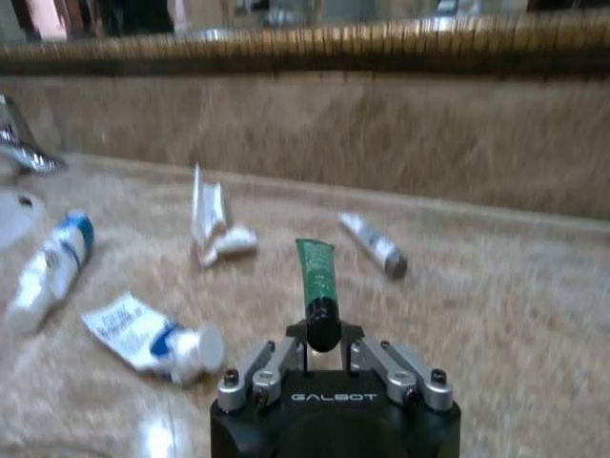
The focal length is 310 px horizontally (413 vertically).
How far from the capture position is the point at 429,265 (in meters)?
0.35

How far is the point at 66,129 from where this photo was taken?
0.68 meters

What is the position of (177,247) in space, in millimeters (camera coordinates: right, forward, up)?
(-170, 407, -12)

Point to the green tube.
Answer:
(315, 272)

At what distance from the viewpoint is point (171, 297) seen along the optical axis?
337 mm

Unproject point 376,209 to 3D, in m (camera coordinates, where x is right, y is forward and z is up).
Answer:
(0.098, 0.444, 0.028)

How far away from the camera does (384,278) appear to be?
33.7 cm

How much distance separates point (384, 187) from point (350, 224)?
9.7 centimetres

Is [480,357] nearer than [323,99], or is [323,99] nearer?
[480,357]

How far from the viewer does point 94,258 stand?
0.40 metres

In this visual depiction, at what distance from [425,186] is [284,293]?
0.791 feet

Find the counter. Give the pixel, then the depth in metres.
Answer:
[496,316], 0.287 metres

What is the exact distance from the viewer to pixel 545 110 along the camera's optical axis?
35.7 cm

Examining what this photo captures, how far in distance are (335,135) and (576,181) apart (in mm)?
302

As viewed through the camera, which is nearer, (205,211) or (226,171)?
(205,211)

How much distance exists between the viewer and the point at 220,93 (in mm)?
509

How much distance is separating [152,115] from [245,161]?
0.20 m

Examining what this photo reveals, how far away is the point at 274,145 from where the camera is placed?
19.89 inches
